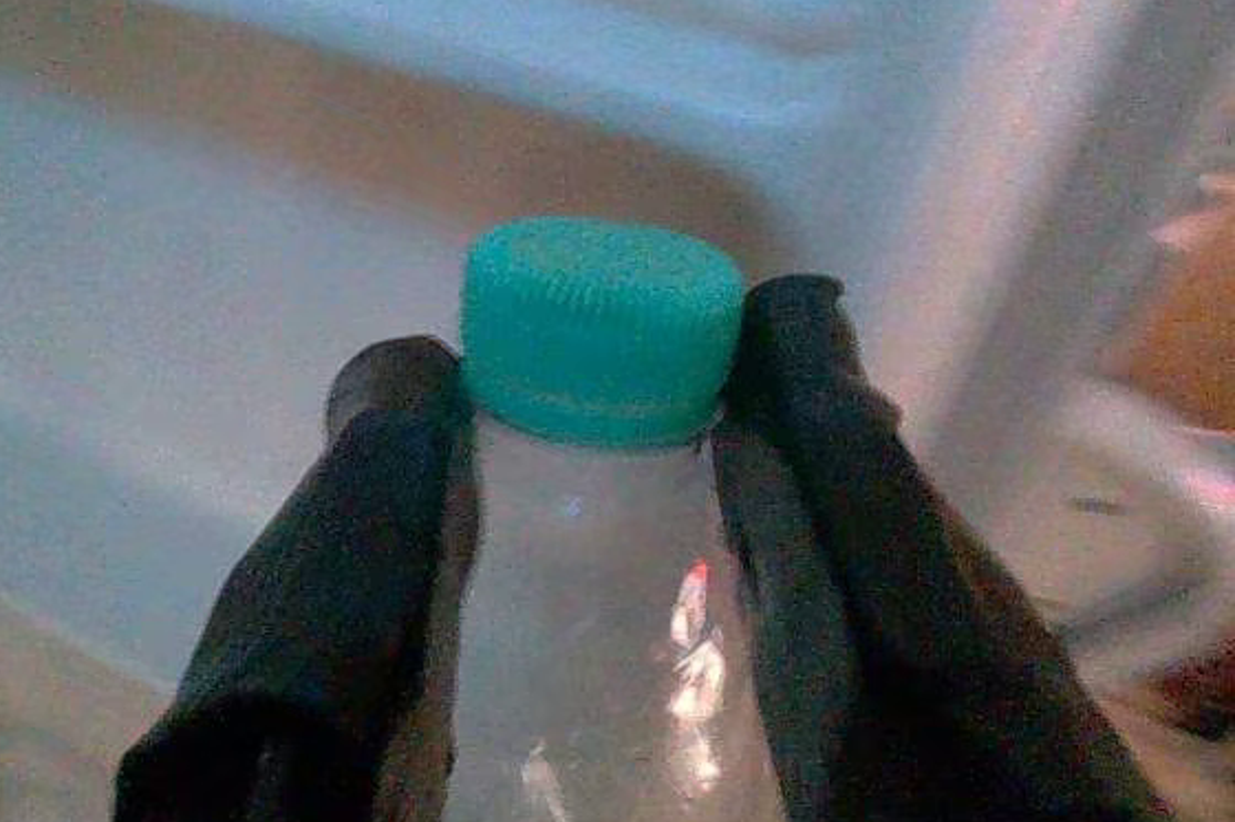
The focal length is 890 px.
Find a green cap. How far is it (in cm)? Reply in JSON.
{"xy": [600, 327], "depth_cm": 8.8}
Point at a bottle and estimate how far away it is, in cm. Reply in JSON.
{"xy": [596, 752], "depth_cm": 12.0}
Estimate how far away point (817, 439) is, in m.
0.07
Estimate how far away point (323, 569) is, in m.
0.06
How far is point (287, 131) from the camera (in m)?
0.21
